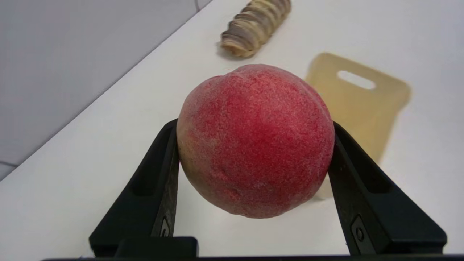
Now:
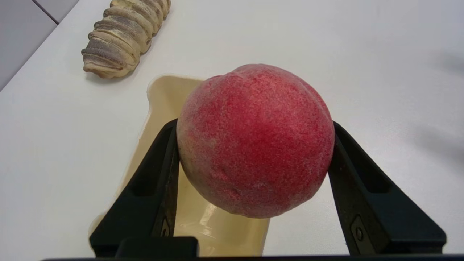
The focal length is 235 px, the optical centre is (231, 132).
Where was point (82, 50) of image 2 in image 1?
[224, 32]
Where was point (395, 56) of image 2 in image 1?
out of view
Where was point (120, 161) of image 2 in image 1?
hidden
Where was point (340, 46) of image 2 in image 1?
[426, 66]
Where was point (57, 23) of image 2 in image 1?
[198, 10]
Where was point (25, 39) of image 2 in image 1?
[178, 18]
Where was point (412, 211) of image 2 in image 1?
on the gripper
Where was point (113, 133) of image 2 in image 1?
hidden
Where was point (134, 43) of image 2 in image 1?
[263, 34]
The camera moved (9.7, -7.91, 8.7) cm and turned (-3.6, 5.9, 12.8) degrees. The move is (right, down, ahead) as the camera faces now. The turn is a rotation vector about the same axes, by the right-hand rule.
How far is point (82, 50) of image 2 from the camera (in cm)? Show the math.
In image 1: (224, 32)
Lens distortion: small
With the camera's turn undone = (224, 32) rotated by (3.6, -5.9, -12.8) degrees = (175, 20)
Parallax in x = 175 − 82 = 93 px
Pixels from centre = 175 − 231 = -56 px
Depth = (focal length × move right − pixels from centre × move ahead) ÷ parallax = (235 × 9.7 − (-56) × 8.7) ÷ 93 = (2279.5 − (-487.2)) ÷ 93 = 2766.7 ÷ 93 = 29.7 cm
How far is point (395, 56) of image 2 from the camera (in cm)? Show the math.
In image 1: out of view, so can't triangulate
Estimated depth ≈ 29.0 cm
